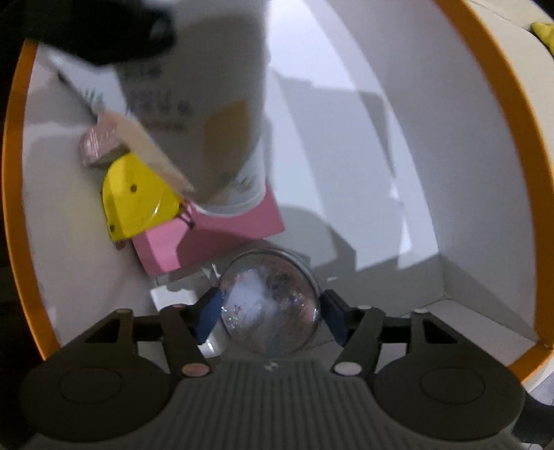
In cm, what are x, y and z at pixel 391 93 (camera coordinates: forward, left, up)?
(15.5, -8.5, 10.8)

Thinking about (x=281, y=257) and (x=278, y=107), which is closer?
(x=281, y=257)

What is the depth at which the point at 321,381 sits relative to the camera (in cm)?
5.3

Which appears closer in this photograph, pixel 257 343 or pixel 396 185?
pixel 257 343

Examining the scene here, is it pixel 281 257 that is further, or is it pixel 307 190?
pixel 307 190

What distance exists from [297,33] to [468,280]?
0.765 ft

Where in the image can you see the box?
(485,104)

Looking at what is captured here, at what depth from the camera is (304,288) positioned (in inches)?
4.79

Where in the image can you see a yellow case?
(139, 201)

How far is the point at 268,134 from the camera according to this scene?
161mm

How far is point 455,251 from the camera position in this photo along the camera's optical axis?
153mm

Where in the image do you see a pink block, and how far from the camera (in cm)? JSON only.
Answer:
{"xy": [215, 232], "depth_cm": 15.9}

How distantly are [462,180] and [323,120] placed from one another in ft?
0.349

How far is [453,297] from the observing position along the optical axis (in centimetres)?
15.8

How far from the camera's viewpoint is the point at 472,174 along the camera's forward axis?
5.10 inches

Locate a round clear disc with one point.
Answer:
[270, 305]

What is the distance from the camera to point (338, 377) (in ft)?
0.176

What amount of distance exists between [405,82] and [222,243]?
0.595 ft

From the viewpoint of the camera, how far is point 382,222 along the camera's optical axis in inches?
6.30

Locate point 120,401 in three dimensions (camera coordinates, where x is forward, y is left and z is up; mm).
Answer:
(41, 36, -37)

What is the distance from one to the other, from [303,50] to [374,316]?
0.188m
